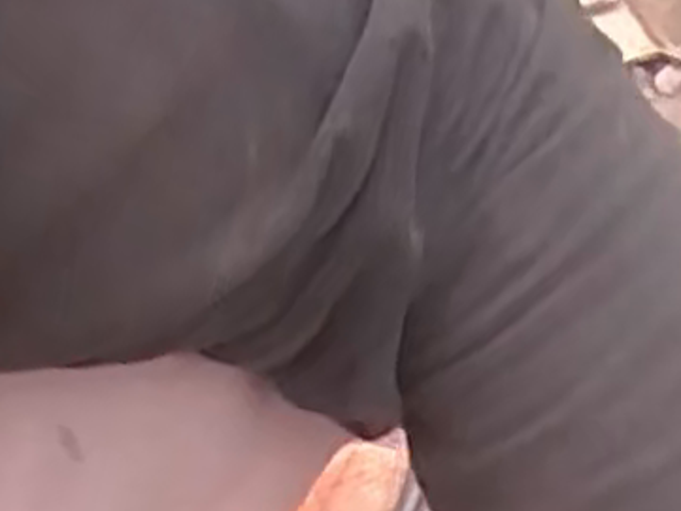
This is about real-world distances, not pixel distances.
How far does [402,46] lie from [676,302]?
0.215ft

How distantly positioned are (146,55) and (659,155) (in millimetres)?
97

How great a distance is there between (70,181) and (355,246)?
51 millimetres

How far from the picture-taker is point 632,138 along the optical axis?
0.248 m

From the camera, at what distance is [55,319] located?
0.675ft

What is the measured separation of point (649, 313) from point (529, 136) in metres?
0.038

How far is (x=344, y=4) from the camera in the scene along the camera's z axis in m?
0.226

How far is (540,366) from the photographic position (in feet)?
0.806

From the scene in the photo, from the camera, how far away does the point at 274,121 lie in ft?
0.707

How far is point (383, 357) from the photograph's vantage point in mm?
256

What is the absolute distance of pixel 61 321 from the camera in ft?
0.679

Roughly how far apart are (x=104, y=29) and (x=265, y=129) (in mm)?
29

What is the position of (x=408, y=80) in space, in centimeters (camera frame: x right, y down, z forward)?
(1.1, -2.8, 22.2)

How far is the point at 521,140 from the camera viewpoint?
24.6cm

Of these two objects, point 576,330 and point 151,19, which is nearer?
point 151,19

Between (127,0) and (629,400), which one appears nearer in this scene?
(127,0)

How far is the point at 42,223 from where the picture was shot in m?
0.196

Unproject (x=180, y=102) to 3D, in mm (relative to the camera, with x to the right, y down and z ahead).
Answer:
(-23, -22, 205)

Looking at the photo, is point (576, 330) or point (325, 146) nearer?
point (325, 146)

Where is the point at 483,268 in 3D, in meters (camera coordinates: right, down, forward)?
(0.026, 0.002, 0.247)

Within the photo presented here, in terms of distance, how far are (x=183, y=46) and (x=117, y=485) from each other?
9.9cm
